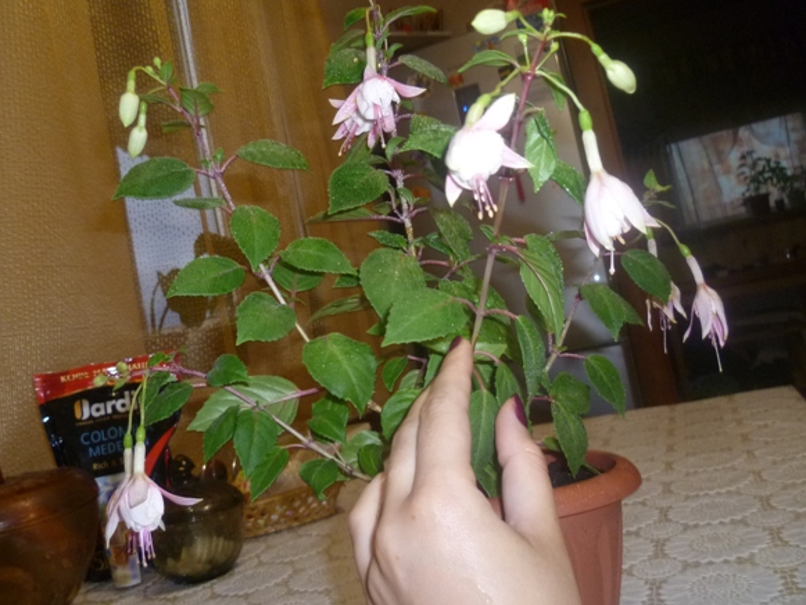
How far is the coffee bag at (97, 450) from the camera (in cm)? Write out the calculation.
Opposite edges: (46, 372), (107, 579)
True size ≈ 21.6 cm
Size in pixels = sqrt((107 - 46)^2 + (579 - 372)^2) = 216 px
Focal length ≈ 720 px
Depth = focal length * true size / size in pixels = 720 * 21.6 / 216 = 72.0 cm
